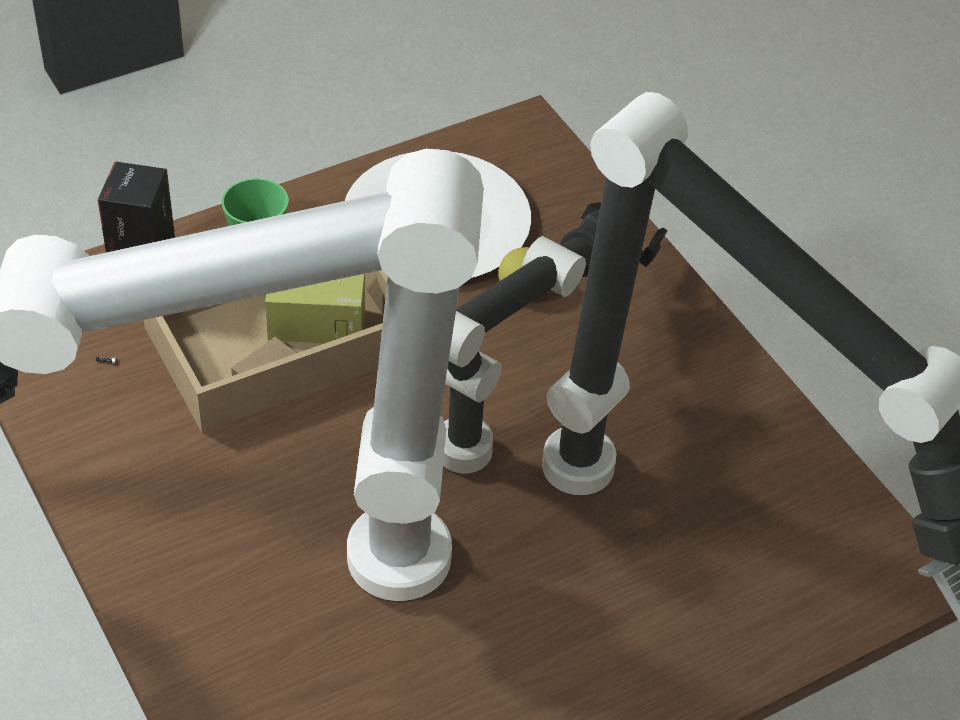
distance from camera to the box at (317, 311) (feet)?
roughly 7.6 feet
distance from camera to the surface at (776, 577) (feet)?
roughly 7.0 feet
distance from camera to the surface at (164, 499) (feet)?
roughly 7.2 feet
distance from camera to the surface at (823, 239) (feet)?
roughly 12.6 feet
distance from camera to the surface at (462, 313) (feet)?
roughly 6.7 feet
distance from camera to the surface at (333, 87) (feet)?
roughly 13.5 feet
